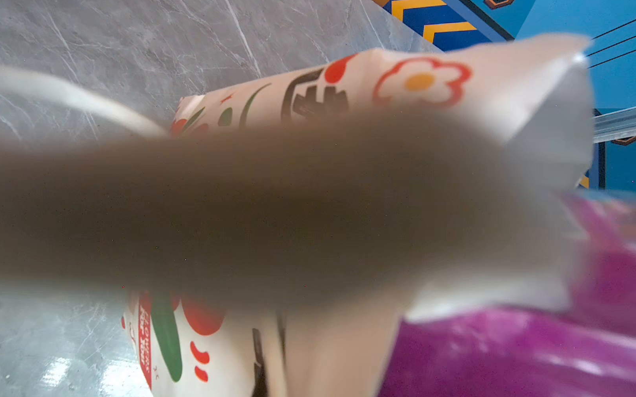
Question: Estimate how far from the lens the spot at pixel <65, 291> is. Answer in inches. Tell me briefly.
Answer: About 9.4 inches from the camera.

Question: camera to the spot at pixel <63, 152> distance pls
Answer in inches. Tell me briefly.
Answer: About 9.6 inches from the camera.

Question: Distance from the spot at pixel <65, 291> to the spot at pixel <156, 108> in inches? Answer in a sentence.
Answer: It's about 8.1 inches.

